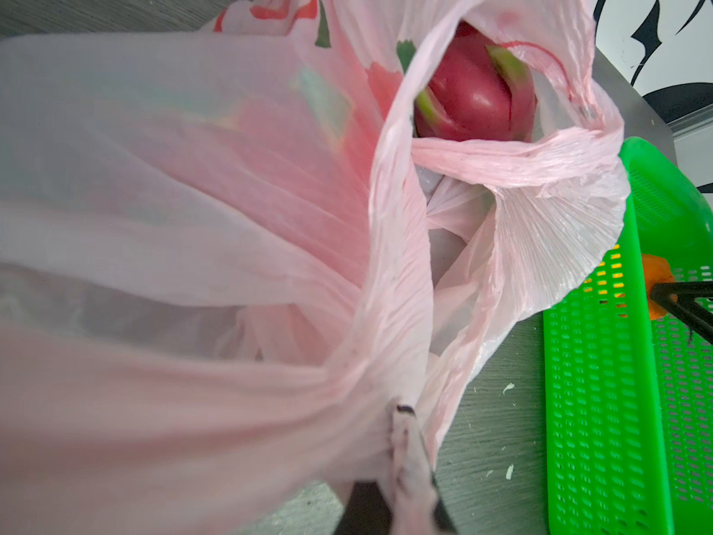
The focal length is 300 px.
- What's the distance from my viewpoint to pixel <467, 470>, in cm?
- Relative to the camera, pixel <467, 470> sits at a depth of 21.9 cm.
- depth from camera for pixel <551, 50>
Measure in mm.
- In camera coordinates, pixel <551, 50> has a depth of 128 mm.
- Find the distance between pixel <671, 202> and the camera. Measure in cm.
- Measured from the camera, pixel <671, 202> is 29.9 cm away.
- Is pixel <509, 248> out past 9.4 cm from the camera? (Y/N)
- Y
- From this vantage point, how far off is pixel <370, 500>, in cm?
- In this image, the depth of pixel <370, 500> is roughly 6.2 cm.
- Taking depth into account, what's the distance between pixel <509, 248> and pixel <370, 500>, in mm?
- In the real scene, pixel <509, 248> and pixel <370, 500> are separated by 145 mm, point to point.
